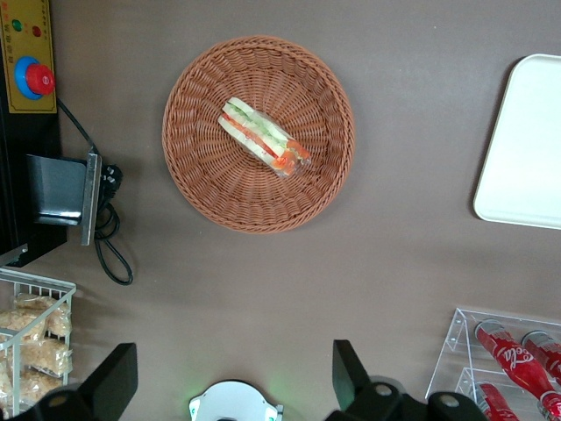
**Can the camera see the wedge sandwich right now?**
Yes

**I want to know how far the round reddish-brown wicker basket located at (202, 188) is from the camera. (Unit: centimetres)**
56 centimetres

